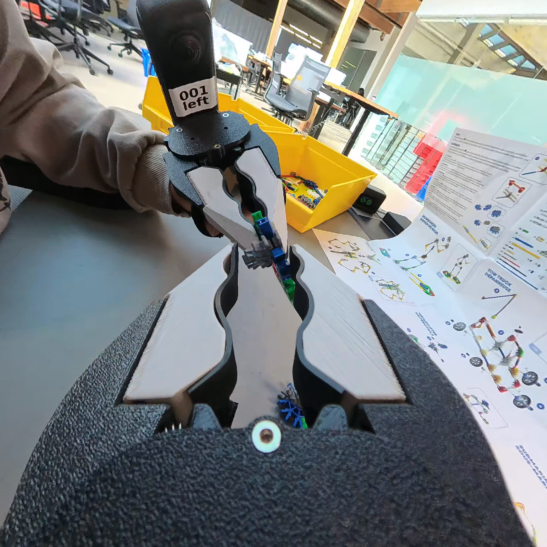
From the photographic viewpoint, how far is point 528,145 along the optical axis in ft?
1.133

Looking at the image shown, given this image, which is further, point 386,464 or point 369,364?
point 369,364

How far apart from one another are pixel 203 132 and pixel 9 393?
0.771ft

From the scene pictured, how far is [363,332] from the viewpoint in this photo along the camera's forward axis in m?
0.082

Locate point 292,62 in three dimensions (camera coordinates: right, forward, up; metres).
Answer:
(0.290, 3.892, 3.215)

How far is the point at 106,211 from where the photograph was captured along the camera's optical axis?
322mm

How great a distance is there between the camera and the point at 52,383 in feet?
0.559

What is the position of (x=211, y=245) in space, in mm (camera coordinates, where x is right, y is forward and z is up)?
(-86, 348, 38)

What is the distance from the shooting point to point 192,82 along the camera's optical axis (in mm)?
197

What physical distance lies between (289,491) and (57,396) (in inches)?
7.77

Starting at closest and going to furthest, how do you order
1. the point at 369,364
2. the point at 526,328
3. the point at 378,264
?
the point at 369,364 → the point at 526,328 → the point at 378,264

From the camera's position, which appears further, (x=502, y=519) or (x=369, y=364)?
(x=369, y=364)

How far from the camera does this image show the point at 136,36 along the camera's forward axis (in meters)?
3.879

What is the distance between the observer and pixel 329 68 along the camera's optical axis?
333.4 centimetres

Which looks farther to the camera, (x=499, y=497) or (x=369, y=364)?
(x=369, y=364)

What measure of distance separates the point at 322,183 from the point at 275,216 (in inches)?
22.00

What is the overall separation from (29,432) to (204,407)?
0.563 ft

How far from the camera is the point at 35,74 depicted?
0.256 meters

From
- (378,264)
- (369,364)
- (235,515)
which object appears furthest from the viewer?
(378,264)

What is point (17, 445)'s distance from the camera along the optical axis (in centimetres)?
14.3

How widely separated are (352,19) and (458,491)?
614.7cm

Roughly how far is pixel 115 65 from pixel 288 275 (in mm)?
5170

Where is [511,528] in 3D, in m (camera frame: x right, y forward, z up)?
(0.041, 0.045, -0.044)
